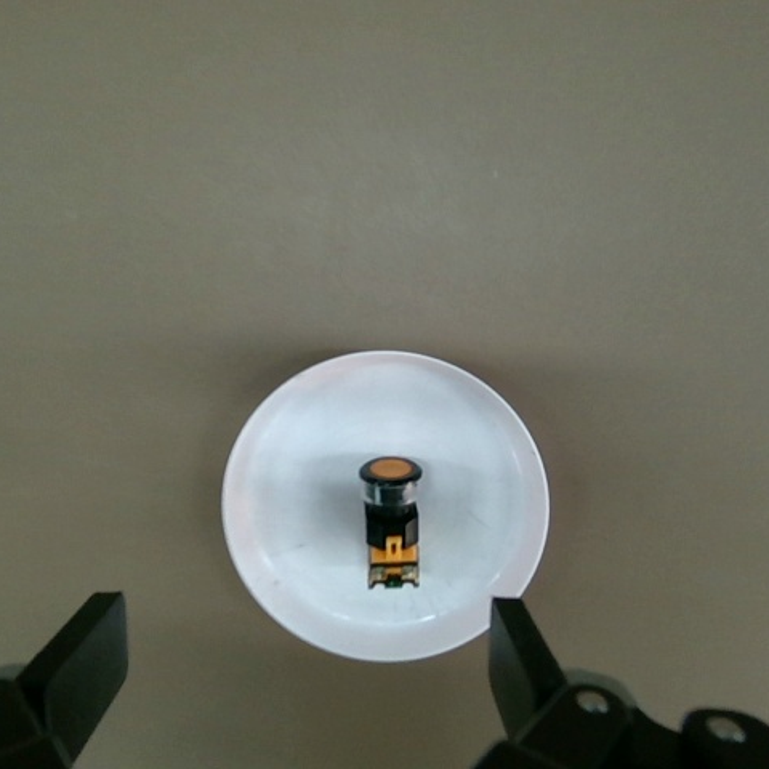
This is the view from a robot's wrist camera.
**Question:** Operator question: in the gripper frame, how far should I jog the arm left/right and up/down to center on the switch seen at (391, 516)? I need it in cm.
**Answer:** right by 3.2 cm; down by 3.0 cm

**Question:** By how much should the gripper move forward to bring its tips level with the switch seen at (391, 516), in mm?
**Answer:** approx. 168 mm

